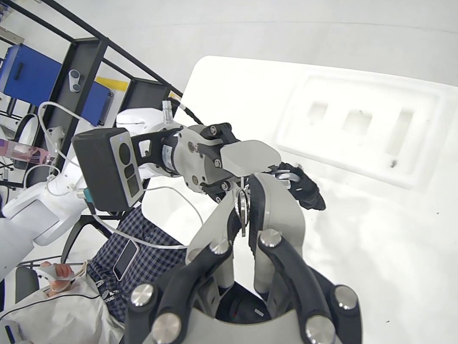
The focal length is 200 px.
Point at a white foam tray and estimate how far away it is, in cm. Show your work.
Location: (360, 121)
Opposite edges: (291, 95), (433, 140)
Apparent size = √((433 − 291)² + (140 − 95)²) = 149 px
Real size ≈ 32.4 cm
Depth = focal length × real size / apparent size = 200 × 32.4 / 149 = 43.5 cm
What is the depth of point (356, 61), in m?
1.060
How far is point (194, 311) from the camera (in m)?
0.062
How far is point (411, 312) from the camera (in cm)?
37.4
